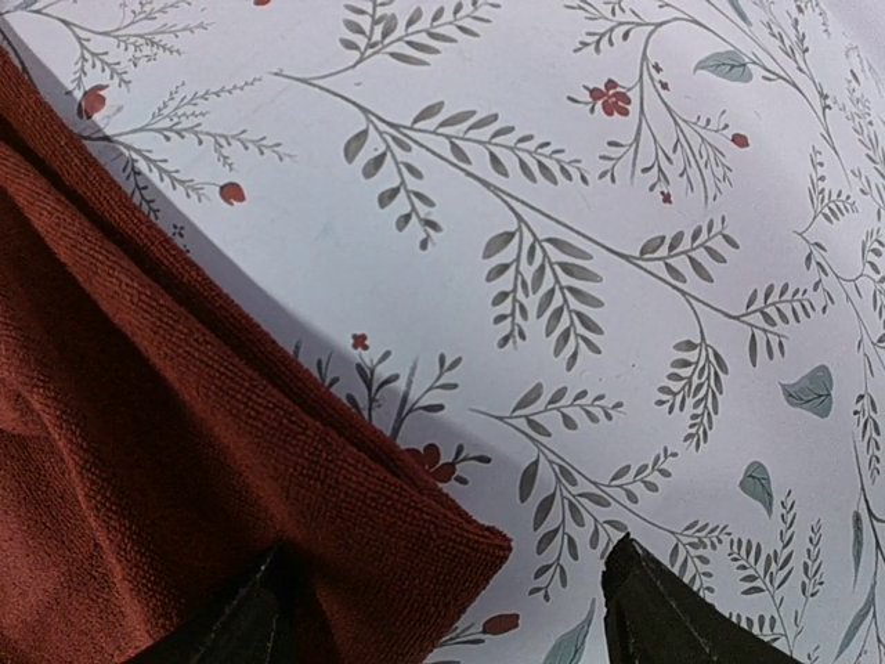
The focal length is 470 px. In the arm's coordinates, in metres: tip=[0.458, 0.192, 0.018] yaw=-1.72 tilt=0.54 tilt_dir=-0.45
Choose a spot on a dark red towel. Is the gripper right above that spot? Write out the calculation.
Dark red towel: at (170, 446)
Going straight down, the gripper lands at: (451, 570)
Error right in the picture ≈ -0.059 m
Error up in the picture ≈ 0.029 m
Picture right, in the arm's axes = (cos(yaw), sin(yaw)) = (cos(-1.72), sin(-1.72)) = (-0.149, -0.989)
Picture up, in the arm's axes = (-sin(yaw), cos(yaw)) = (0.989, -0.149)
Move = error right × picture right + error up × picture up = -0.059 × (-0.149, -0.989) + 0.029 × (0.989, -0.149) = (0.037, 0.054) m
New position = tip + move = (0.458, 0.192) + (0.037, 0.054) = (0.495, 0.246) m
Distance to move = √(0.037² + 0.054²) = 0.065 m
Lined up (within 0.02 m)? 0.065 ≥ 0.02, so no
